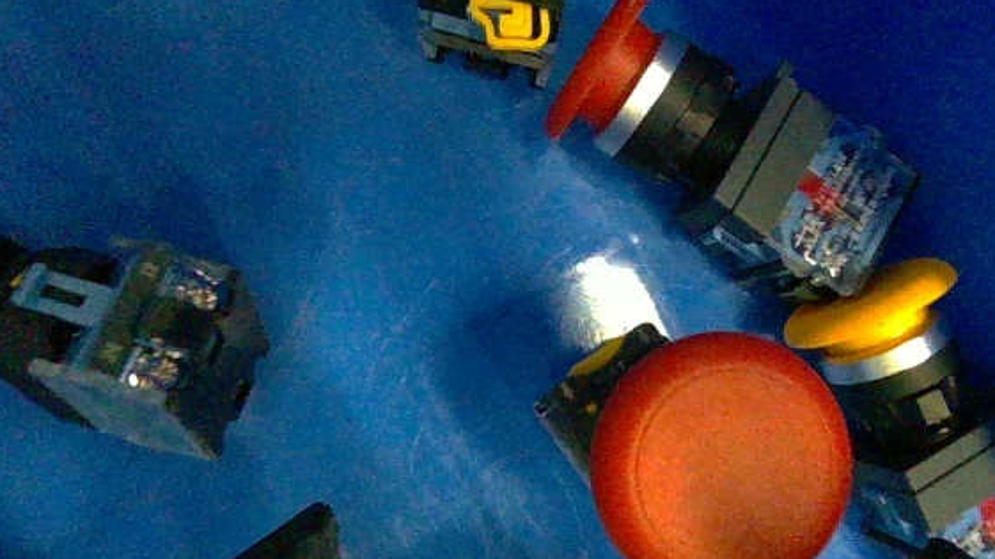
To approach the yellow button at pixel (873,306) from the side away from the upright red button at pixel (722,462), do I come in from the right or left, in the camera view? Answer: right
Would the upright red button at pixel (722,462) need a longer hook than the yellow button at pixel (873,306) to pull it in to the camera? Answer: no
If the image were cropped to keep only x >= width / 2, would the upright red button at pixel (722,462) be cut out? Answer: no
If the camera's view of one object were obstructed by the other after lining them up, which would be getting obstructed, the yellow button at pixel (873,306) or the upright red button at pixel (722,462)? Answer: the yellow button
